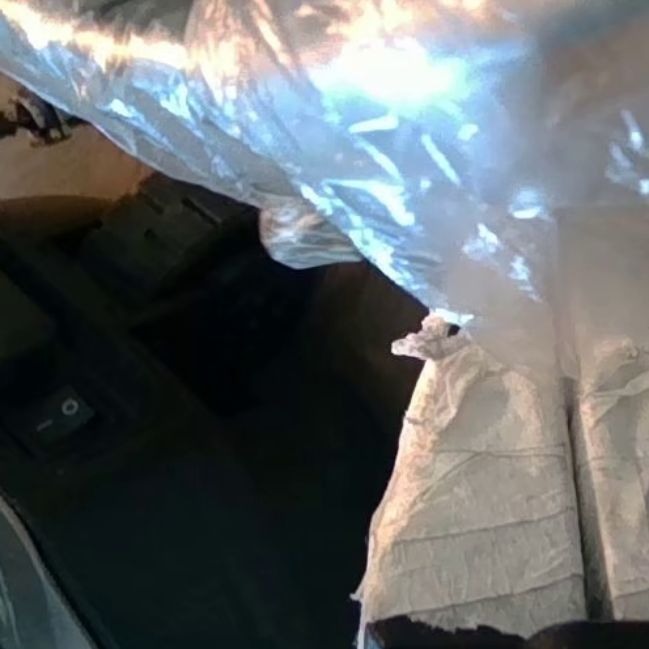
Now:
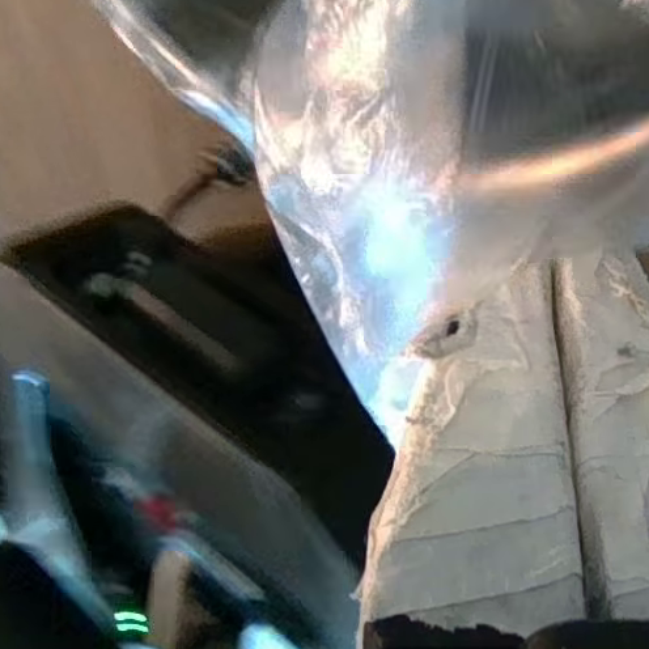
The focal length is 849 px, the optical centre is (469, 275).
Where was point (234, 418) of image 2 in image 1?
out of view
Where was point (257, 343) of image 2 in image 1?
[20, 327]
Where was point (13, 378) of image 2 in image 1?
out of view
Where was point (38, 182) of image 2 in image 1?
out of view
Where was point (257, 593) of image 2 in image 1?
out of view
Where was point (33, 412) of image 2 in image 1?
out of view
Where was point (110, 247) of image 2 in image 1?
out of view
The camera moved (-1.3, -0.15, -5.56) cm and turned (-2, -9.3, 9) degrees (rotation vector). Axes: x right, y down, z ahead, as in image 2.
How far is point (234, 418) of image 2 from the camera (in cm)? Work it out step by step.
Match in image 1: out of view, so can't triangulate
Estimated depth ~ 38.6 cm
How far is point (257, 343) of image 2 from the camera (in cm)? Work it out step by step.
Match in image 1: (20, 327)
Lens distortion: small
Corrected for the turn = (20, 327) rotated by (2, 9.3, -9) degrees = (194, 349)
Disparity in x = 194 - 257 = -63 px
Pixels from centre = 194 - 469 = -275 px
Depth = (focal length * move right - pixels from centre * move ahead) / disparity = (849 * (-1.3) - (-275) * (-5.56)) / (-63) = (-1103.7 - 1529) / (-63) = -2632.7 / (-63) = 41.8 cm
